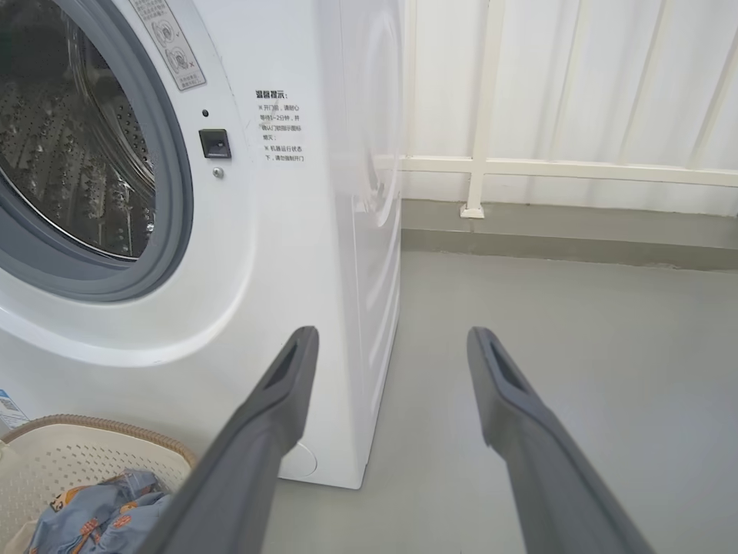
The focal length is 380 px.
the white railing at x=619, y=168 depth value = 96.9 centimetres
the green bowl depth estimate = not in this picture
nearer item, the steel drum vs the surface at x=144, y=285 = the surface at x=144, y=285
